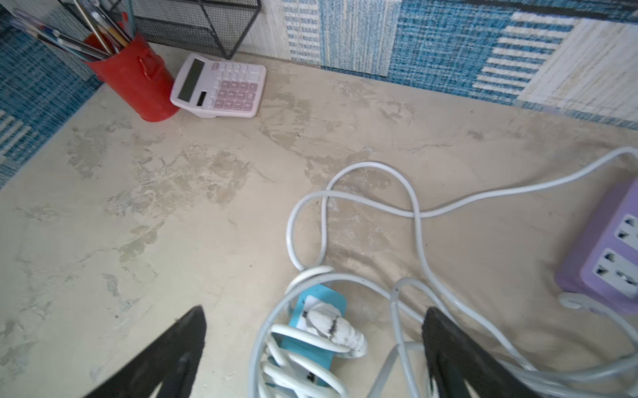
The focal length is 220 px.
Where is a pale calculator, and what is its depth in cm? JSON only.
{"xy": [216, 87], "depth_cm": 41.0}
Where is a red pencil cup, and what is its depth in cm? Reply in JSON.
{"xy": [136, 73], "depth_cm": 35.3}
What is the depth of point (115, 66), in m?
0.33
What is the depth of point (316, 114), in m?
0.39
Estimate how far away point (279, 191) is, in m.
0.34
